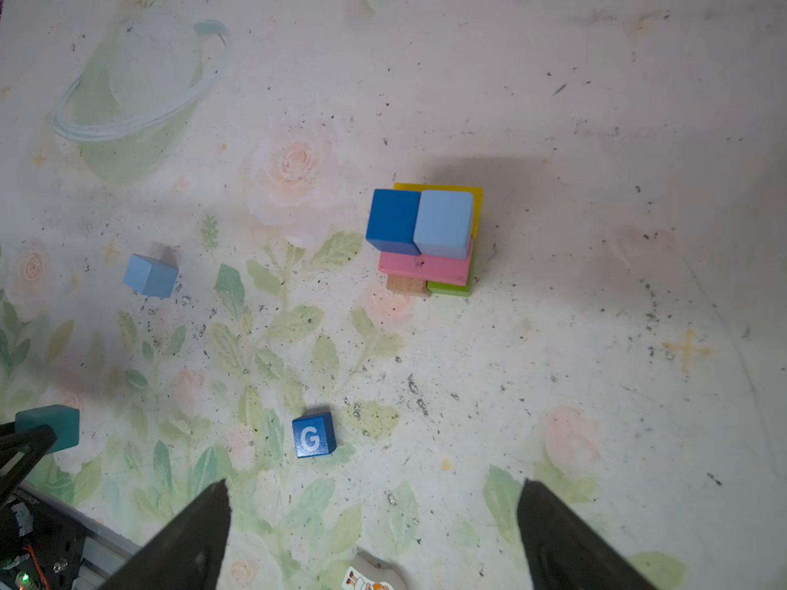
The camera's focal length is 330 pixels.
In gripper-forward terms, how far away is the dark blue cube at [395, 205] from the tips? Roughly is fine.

14 centimetres along the approach axis.

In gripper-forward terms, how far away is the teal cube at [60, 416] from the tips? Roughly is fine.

15 centimetres along the approach axis.

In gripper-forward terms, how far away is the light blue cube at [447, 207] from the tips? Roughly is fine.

13 centimetres along the approach axis.

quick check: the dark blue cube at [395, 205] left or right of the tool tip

Right, that's it.

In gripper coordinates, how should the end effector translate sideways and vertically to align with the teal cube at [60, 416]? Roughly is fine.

The alignment correction needed for the teal cube at [60, 416] in gripper coordinates is 26 centimetres to the left and 11 centimetres down.

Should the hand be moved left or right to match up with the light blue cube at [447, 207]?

Going by the photo, right.

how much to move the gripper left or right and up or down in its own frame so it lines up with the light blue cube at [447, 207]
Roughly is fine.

You'd move 4 centimetres to the right and 5 centimetres up.

